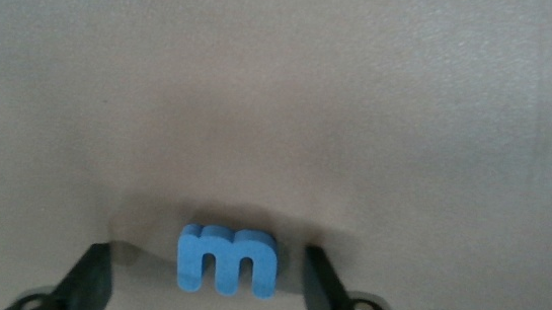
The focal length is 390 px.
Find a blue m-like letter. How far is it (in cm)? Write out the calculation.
Location: (231, 246)
Opposite edges: (223, 294), (230, 230)
Size in the image = √((230 − 223)² + (294 − 230)²) = 64 px
Actual size ≈ 2.3 cm
Depth = focal length × actual size / size in the image = 390 × 2.3 / 64 = 14.0 cm
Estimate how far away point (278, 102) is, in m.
0.13
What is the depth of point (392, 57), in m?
0.13
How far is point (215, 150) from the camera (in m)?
0.14
